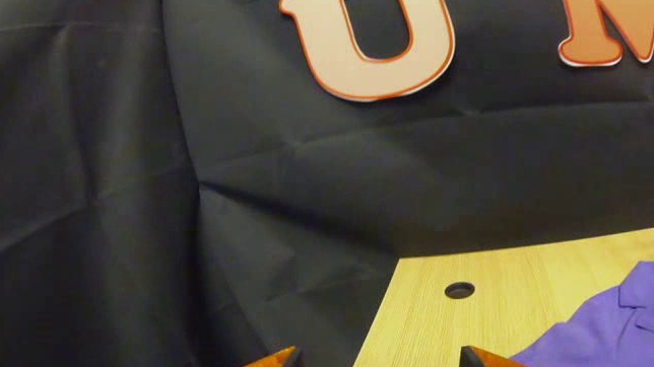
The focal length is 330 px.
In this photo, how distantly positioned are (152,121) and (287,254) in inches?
19.23

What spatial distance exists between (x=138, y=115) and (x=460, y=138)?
657mm

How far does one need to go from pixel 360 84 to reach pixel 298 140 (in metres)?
0.186

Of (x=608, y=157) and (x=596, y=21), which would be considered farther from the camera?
(x=608, y=157)

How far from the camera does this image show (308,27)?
1.895 feet

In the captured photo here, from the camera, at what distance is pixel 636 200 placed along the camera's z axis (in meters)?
0.439

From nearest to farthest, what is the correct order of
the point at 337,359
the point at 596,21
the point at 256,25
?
the point at 596,21 → the point at 256,25 → the point at 337,359

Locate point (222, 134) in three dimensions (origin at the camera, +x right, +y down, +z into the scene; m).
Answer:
(-0.243, -0.132, 0.722)

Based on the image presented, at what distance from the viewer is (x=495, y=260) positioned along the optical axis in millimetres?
614

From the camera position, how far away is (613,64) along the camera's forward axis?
356mm

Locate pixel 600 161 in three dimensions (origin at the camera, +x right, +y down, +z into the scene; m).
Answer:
(0.503, -0.063, 0.449)

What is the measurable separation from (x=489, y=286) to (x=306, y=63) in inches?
24.02

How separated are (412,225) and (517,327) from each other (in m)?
0.344

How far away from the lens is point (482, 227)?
0.623 metres

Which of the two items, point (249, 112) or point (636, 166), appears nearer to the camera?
point (636, 166)

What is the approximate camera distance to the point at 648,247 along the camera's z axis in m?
0.415

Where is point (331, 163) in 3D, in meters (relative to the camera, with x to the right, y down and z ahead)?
(0.009, -0.047, 0.669)

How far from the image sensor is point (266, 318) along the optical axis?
77.6 centimetres

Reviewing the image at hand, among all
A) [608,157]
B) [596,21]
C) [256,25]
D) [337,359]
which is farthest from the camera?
[337,359]

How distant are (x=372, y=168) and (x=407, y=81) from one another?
0.210 m

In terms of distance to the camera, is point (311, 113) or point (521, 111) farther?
point (311, 113)

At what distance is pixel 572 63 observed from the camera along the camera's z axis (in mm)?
397

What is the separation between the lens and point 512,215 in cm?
58.1
